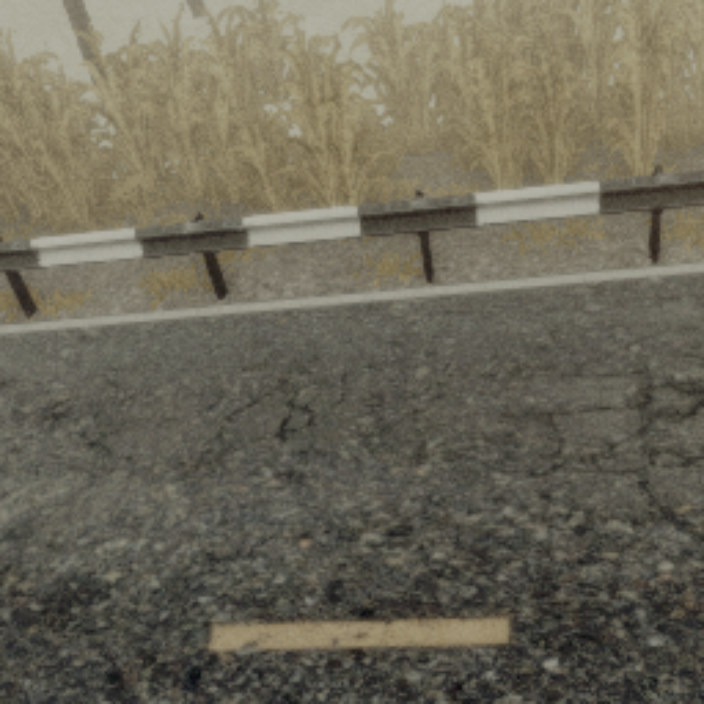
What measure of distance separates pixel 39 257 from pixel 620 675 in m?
6.28

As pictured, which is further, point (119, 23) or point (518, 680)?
point (119, 23)

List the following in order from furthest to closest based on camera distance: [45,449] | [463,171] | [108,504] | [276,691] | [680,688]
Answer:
[463,171] > [45,449] > [108,504] > [276,691] > [680,688]

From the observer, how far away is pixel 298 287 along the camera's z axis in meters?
8.55

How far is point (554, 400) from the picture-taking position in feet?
20.8

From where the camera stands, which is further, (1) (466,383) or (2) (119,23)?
(2) (119,23)

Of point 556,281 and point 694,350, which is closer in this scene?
point 694,350

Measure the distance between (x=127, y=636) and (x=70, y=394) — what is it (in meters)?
2.77

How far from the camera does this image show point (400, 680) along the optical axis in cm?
473

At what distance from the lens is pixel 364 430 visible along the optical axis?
6.44 m

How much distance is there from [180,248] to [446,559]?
406 cm

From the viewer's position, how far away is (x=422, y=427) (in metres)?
6.35

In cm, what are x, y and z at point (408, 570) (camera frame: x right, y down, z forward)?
(36, 137, 532)

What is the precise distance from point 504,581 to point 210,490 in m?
2.23

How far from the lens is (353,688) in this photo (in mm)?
4746

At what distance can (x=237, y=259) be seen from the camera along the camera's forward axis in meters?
9.22

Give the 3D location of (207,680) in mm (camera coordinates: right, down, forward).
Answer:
(-822, 1912, 4963)

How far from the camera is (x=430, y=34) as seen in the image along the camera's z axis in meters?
10.7

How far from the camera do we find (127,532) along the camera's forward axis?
6031mm

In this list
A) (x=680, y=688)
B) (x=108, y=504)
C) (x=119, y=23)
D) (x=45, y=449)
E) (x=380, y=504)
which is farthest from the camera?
(x=119, y=23)

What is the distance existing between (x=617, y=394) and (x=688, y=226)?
2469mm

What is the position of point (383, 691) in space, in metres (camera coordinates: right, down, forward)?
(0.18, 1.88, 4.70)

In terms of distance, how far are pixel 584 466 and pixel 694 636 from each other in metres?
1.42
